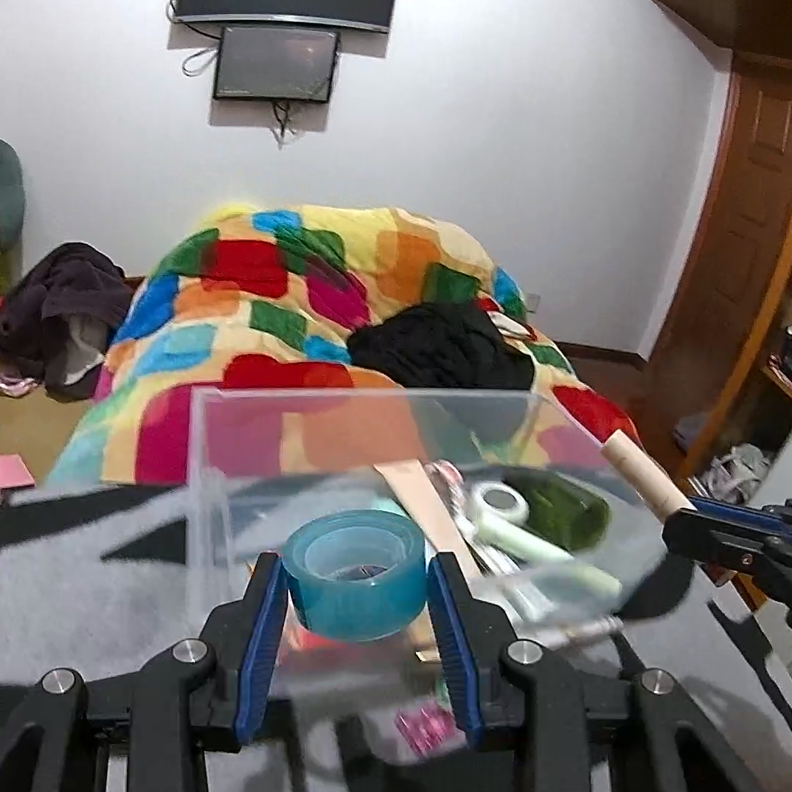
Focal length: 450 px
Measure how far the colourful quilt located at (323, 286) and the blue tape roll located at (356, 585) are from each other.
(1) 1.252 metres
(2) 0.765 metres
(2)
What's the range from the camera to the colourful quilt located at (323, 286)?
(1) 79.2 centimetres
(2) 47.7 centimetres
(1)
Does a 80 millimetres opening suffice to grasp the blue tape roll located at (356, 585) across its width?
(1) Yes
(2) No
(1)
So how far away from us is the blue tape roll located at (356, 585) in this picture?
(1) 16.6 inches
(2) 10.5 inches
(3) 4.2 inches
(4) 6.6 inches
(3)
